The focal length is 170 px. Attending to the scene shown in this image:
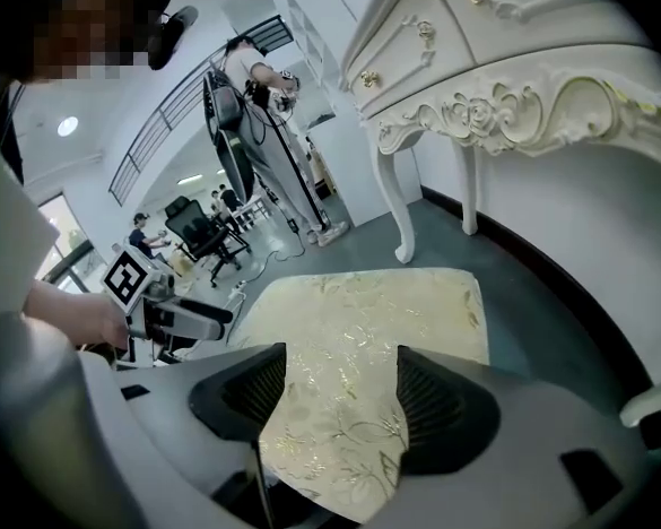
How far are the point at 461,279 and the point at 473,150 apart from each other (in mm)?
699

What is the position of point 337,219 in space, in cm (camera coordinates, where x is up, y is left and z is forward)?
(43.9, -6.5, 163.7)

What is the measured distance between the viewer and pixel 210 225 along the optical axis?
1.923 m

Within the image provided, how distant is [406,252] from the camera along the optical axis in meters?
0.731

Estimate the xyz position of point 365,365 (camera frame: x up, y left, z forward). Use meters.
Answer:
(-0.087, -0.029, 0.133)

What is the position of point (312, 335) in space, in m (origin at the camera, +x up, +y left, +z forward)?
(-0.080, 0.021, 0.185)

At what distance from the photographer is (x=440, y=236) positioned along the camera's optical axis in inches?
31.88

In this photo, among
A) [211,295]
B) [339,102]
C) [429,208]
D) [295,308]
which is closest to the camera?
[295,308]

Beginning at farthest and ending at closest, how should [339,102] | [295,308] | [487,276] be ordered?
[339,102]
[487,276]
[295,308]

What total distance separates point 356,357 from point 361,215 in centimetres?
125.3

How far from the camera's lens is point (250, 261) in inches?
72.88

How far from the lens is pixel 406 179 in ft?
3.686

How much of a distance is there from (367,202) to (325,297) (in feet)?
3.827

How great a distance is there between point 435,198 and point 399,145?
0.949 metres

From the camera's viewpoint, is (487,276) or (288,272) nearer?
(487,276)

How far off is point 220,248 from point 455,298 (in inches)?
92.46

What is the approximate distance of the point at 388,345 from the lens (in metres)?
0.138

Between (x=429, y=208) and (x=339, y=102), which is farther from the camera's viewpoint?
(x=339, y=102)

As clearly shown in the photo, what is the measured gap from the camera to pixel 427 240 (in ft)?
2.743

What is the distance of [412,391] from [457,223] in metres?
1.053

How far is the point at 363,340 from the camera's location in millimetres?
152

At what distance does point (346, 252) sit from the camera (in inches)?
44.63

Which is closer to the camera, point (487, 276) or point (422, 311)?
point (422, 311)
